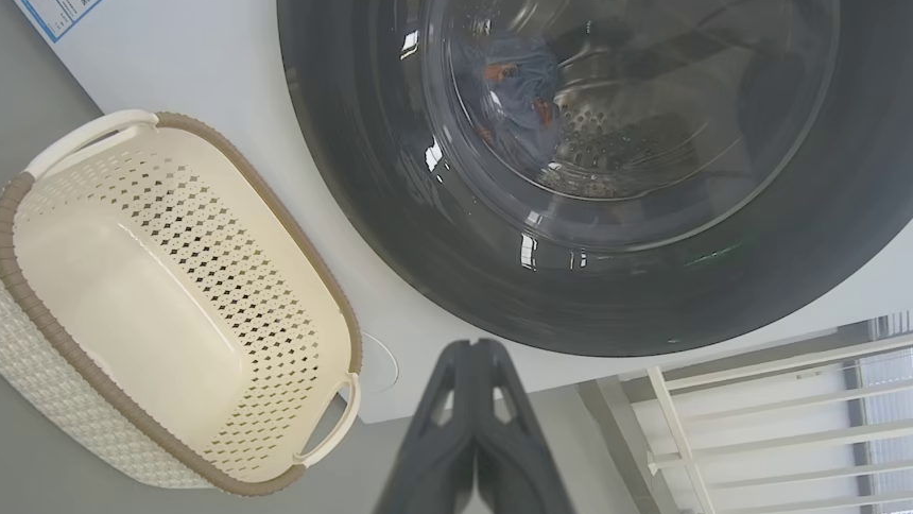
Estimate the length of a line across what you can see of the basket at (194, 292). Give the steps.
Actual size ≈ 23.9 cm
Edge pixels: (60, 427), (281, 206)
Apparent size = sqrt((281 - 60)^2 + (427 - 206)^2) = 313 px
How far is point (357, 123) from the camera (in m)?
0.402
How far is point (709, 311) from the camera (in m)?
0.414
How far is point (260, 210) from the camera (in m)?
0.483
